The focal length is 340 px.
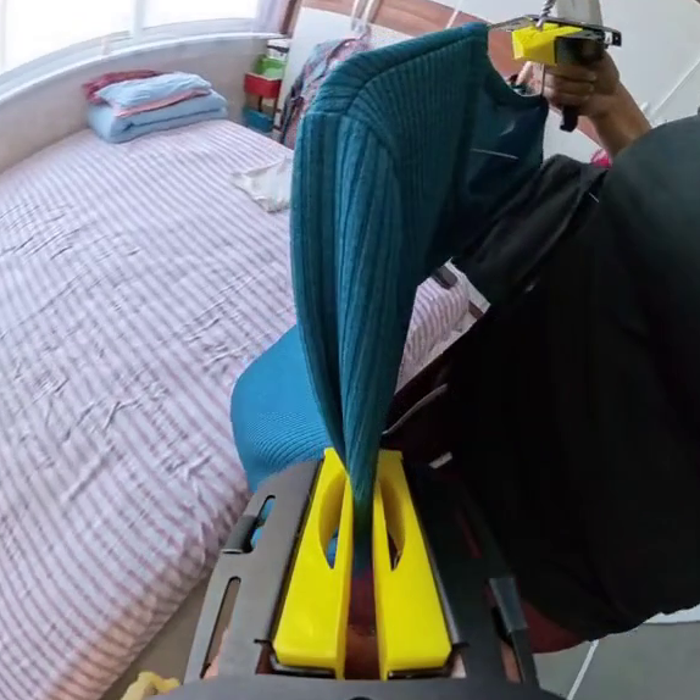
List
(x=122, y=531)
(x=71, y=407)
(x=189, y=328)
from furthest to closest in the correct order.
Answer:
1. (x=189, y=328)
2. (x=71, y=407)
3. (x=122, y=531)

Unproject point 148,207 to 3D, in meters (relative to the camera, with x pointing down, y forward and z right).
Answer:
(-0.679, 1.354, -0.862)

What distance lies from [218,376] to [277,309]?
12.77 inches

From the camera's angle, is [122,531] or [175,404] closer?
[122,531]

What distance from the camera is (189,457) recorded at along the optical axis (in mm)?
831

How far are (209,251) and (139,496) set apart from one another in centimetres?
92.3

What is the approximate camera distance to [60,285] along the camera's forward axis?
1.04m

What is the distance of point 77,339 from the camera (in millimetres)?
944

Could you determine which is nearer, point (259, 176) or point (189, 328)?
point (189, 328)

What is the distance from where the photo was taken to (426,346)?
137.2 centimetres

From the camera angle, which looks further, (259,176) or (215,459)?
(259,176)

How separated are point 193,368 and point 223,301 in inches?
10.95

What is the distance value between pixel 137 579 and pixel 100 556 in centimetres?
11.4

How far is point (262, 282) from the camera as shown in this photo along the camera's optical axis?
4.100 feet

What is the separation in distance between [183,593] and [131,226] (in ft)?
4.56

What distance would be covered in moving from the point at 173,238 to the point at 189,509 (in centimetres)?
104.7

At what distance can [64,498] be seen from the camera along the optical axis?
0.67 metres

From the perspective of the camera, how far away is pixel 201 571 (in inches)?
28.71

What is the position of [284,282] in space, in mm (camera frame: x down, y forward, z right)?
(-254, 1275, -235)

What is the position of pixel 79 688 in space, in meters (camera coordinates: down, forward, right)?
(0.763, 0.394, -0.703)

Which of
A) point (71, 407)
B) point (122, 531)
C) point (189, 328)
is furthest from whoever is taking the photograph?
point (189, 328)

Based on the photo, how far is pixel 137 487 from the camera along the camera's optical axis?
0.75 meters

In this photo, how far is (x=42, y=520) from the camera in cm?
61.3
